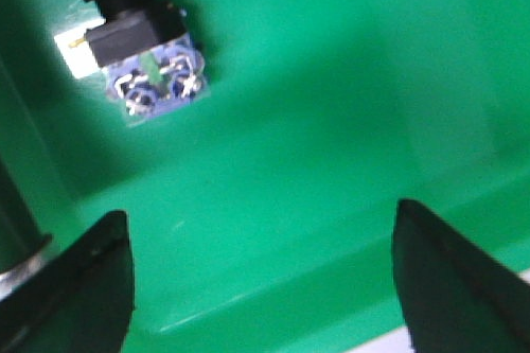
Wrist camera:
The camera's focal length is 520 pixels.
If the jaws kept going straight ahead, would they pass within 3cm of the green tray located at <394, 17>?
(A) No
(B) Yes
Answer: A
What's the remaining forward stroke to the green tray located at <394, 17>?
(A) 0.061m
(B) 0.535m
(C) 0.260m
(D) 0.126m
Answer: D
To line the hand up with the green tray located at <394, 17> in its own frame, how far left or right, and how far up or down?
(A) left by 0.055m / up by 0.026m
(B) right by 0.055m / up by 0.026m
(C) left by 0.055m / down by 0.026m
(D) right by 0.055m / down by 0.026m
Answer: B
